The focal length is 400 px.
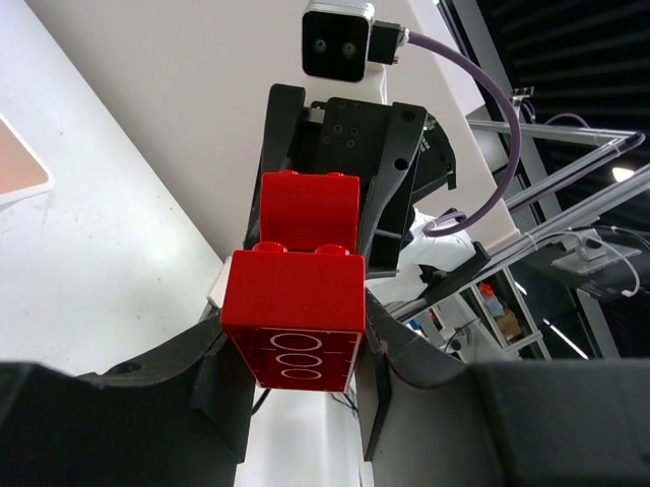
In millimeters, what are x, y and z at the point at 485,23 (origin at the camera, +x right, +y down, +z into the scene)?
(1426, -2020, 3521)

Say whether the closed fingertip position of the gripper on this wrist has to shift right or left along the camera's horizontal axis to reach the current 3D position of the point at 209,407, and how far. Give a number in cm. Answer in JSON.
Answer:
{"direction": "left", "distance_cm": 1.7}

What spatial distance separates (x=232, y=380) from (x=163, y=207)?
0.638 meters

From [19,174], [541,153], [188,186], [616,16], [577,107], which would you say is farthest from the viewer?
[541,153]

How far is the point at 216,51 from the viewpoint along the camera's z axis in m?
0.683

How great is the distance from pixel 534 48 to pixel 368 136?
13.601ft

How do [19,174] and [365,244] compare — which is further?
[19,174]

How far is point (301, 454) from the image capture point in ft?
2.087

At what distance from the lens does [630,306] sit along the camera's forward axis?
3999 mm

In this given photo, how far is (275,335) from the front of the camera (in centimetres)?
9.6

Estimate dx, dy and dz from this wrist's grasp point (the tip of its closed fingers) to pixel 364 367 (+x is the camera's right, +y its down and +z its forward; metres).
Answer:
(0.015, 0.013, -0.050)

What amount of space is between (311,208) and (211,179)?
0.674m

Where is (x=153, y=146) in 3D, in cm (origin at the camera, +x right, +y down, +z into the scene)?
(-32.1, -19.0, 73.2)

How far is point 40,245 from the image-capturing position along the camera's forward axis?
38.4cm

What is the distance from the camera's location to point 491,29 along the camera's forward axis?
3.566 metres

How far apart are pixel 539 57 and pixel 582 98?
21.20 inches

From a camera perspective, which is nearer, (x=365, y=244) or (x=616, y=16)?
(x=365, y=244)

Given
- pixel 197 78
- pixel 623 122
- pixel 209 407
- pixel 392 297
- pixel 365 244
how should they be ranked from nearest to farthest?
pixel 209 407 → pixel 365 244 → pixel 392 297 → pixel 197 78 → pixel 623 122

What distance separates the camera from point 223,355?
0.089m

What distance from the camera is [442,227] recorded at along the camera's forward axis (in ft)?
1.622

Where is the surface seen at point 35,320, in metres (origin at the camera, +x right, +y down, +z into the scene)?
(-0.250, 0.061, 0.336)

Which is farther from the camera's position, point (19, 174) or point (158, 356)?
point (19, 174)

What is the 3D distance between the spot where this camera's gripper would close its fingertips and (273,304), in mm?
56

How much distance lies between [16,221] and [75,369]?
0.505 feet

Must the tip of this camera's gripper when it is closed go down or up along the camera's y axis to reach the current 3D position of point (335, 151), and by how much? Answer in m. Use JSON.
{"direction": "up", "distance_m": 0.073}

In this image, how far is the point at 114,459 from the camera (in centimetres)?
4.9

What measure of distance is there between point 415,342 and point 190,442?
0.164ft
